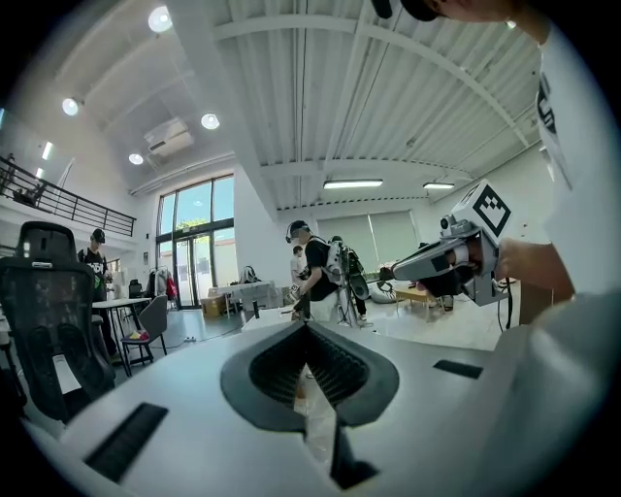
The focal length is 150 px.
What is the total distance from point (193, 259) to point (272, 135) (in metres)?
4.430

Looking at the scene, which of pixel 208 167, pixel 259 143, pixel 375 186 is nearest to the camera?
pixel 259 143

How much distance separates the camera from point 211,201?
424.0 cm

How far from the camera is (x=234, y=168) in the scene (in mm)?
4090

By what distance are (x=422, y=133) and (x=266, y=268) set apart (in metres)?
4.337

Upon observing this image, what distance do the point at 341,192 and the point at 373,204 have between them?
142.8cm

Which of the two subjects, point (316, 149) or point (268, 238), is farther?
point (268, 238)

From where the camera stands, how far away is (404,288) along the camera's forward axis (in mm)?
2447

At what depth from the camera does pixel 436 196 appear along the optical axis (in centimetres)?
417.8

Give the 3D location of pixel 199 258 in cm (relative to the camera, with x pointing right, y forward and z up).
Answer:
(-346.7, 404.2, -33.0)

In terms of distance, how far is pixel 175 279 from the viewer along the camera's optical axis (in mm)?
3782

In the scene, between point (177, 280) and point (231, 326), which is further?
point (177, 280)

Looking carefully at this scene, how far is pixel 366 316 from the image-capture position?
2634 millimetres

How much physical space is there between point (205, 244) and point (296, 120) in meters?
4.376

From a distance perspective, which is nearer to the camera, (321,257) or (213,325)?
(321,257)

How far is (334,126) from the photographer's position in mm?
1444

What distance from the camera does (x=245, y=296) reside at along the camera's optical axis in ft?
10.530

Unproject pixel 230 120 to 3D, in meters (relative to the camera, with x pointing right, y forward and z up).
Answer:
(-0.762, 1.062, 1.256)

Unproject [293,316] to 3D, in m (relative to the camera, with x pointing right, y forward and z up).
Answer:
(-0.139, 1.314, -0.654)

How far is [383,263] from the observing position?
420.6 cm

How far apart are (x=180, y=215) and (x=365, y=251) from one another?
6.296m

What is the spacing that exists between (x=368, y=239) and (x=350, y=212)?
3.226ft

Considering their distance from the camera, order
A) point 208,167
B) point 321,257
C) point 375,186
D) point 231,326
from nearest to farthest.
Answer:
1. point 321,257
2. point 231,326
3. point 375,186
4. point 208,167
